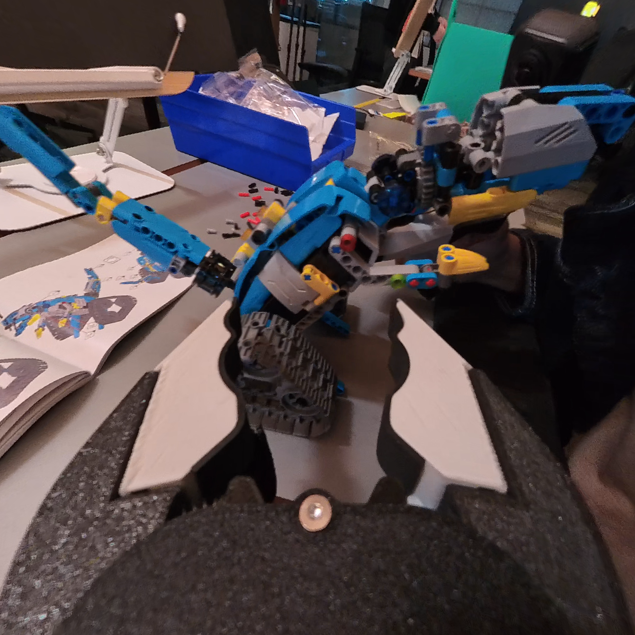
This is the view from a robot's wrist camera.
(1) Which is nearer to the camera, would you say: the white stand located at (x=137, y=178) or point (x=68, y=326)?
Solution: Point (x=68, y=326) is closer to the camera.
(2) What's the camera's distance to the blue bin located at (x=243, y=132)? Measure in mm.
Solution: The blue bin located at (x=243, y=132) sits about 466 millimetres away.
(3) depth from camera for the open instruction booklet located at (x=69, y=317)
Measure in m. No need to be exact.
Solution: Somewhere near 0.24 metres.
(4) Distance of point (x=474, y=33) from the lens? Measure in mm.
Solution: Around 996 millimetres.
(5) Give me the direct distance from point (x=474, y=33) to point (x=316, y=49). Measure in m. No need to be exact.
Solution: About 4.83 metres, straight-line.
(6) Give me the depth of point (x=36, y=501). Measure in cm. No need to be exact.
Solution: That's 16 centimetres.
